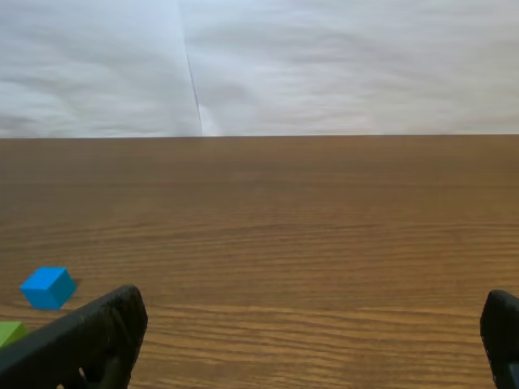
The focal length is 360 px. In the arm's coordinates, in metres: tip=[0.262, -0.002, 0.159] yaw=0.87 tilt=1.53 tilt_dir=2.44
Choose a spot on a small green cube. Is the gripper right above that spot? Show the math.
Small green cube: at (1, 333)
Going straight down, the gripper lands: below the picture
Error right in the picture ≈ -0.240 m
Error up in the picture ≈ 0.101 m
Picture right, in the arm's axes = (cos(yaw), sin(yaw)) = (cos(0.87), sin(0.87)) = (0.645, 0.764)
Picture up, in the arm's axes = (-sin(yaw), cos(yaw)) = (-0.764, 0.645)
Move = error right · picture right + error up · picture up = -0.240 · (0.645, 0.764) + 0.101 · (-0.764, 0.645) = (-0.232, -0.118) m
Goal = tip + move = (0.262, -0.002) + (-0.232, -0.118) = (0.030, -0.120) m
Distance to move = √((-0.232)² + (-0.118)²) = 0.260 m
Lined up (within 0.02 m)? 0.260 ≥ 0.02, so no
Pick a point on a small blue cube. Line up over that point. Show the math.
Small blue cube: at (49, 286)
Going straight down, the gripper lands: below the picture
Error right in the picture ≈ -0.238 m
Error up in the picture ≈ 0.152 m
Picture right, in the arm's axes = (cos(yaw), sin(yaw)) = (cos(0.87), sin(0.87)) = (0.645, 0.764)
Picture up, in the arm's axes = (-sin(yaw), cos(yaw)) = (-0.764, 0.645)
Move = error right · picture right + error up · picture up = -0.238 · (0.645, 0.764) + 0.152 · (-0.764, 0.645) = (-0.270, -0.084) m
Goal = tip + move = (0.262, -0.002) + (-0.270, -0.084) = (-0.008, -0.086) m
Distance to move = √((-0.270)² + (-0.084)²) = 0.283 m
Lined up to begin with (within 0.02 m)? 0.283 ≥ 0.02, so no
